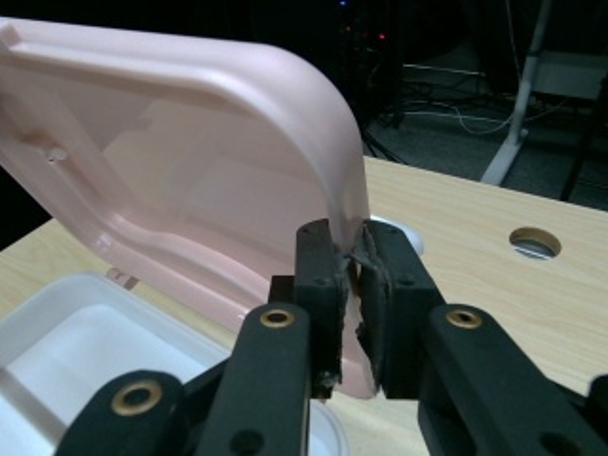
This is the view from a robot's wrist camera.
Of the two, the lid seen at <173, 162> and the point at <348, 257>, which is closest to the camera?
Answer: the point at <348, 257>
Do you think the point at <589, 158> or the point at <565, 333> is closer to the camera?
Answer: the point at <565, 333>
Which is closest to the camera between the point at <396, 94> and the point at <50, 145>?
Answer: the point at <50, 145>
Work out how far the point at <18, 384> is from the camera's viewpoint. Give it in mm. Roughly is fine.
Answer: around 253 mm
